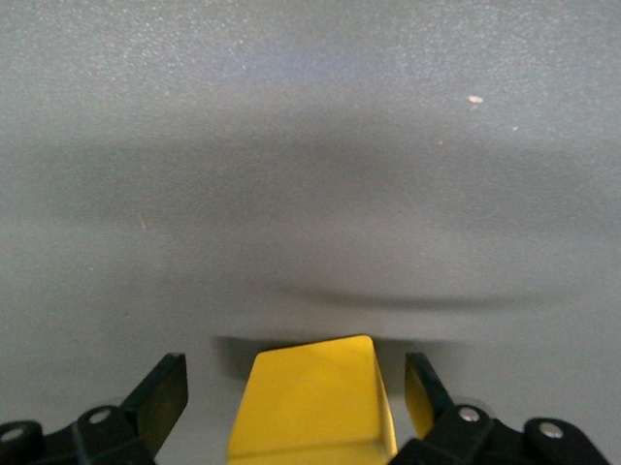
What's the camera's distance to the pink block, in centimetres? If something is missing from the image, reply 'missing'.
missing

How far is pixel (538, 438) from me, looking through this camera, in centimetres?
9.3

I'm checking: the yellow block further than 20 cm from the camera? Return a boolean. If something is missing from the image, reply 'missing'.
False

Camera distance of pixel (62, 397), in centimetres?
17.5

